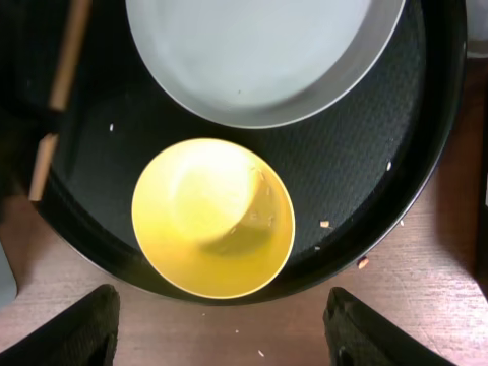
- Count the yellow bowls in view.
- One yellow bowl
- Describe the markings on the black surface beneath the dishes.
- It is dotted with small, pale specks that look like crumbs.
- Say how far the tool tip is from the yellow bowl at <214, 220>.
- approximately 0.190 m
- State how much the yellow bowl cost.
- Can't tell from the photo
